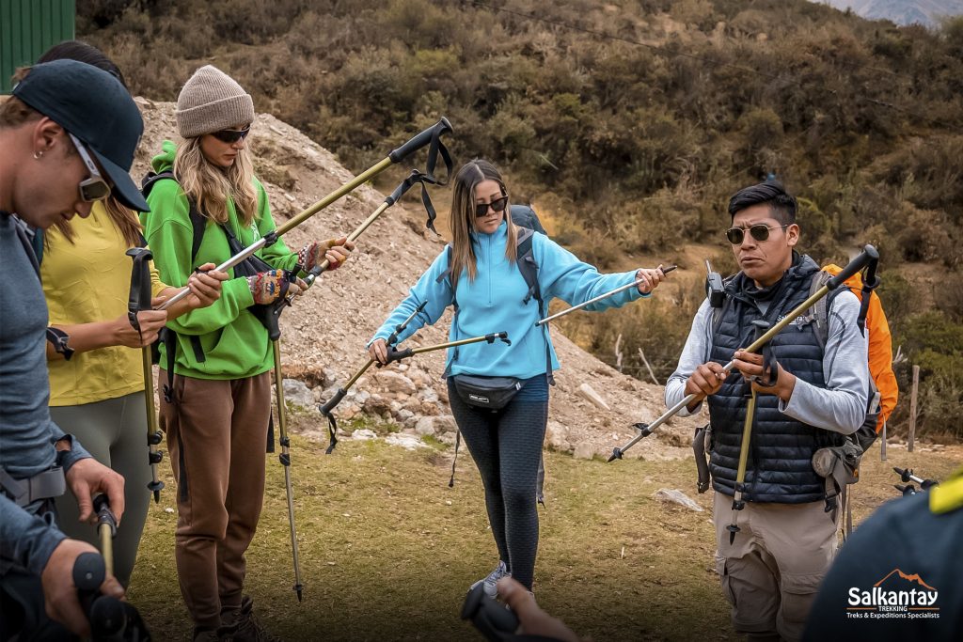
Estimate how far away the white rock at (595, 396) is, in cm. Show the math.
Edges: (580, 384), (607, 410)
Actual size ~ 37.2 cm
Size in the image = sqrt((607 - 580)**2 + (410 - 384)**2) = 37 px
Focal length ~ 940 px
Distance = focal length * actual size / size in the image = 940 * 37.2 / 37 = 945.1 cm
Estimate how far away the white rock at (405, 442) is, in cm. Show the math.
Edges: (386, 436), (427, 447)
Actual size ~ 32.3 cm
Size in the image = sqrt((427 - 386)**2 + (447 - 436)**2) = 42 px
Distance = focal length * actual size / size in the image = 940 * 32.3 / 42 = 722.9 cm
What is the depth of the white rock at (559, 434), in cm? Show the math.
Edges: (557, 421), (557, 450)
Actual size ~ 24.9 cm
Size in the image = 450 - 421 = 29 px
Distance = focal length * actual size / size in the image = 940 * 24.9 / 29 = 807.1 cm
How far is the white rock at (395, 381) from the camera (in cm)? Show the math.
Edges: (375, 379), (415, 385)
Actual size ~ 34.3 cm
Size in the image = sqrt((415 - 375)**2 + (385 - 379)**2) = 40 px
Distance = focal length * actual size / size in the image = 940 * 34.3 / 40 = 806.0 cm
